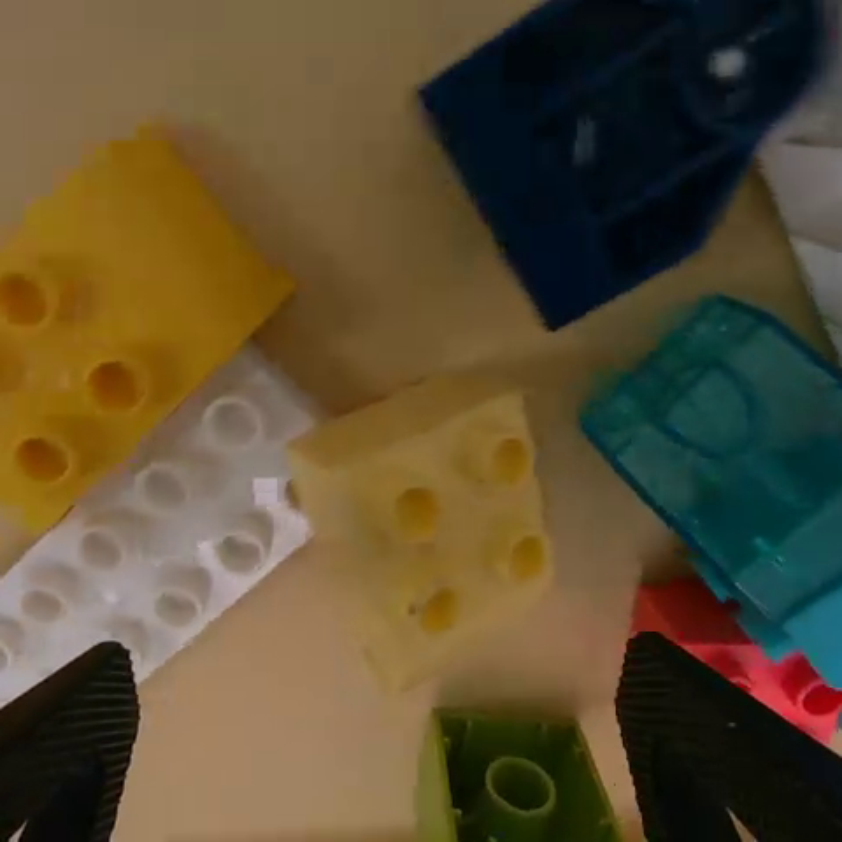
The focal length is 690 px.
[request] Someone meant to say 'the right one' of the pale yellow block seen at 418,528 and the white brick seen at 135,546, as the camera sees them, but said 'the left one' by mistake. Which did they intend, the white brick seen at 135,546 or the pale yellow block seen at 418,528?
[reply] The pale yellow block.
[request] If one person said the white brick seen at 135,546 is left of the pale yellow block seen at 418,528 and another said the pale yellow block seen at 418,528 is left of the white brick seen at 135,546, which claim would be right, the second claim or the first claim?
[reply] The first claim.
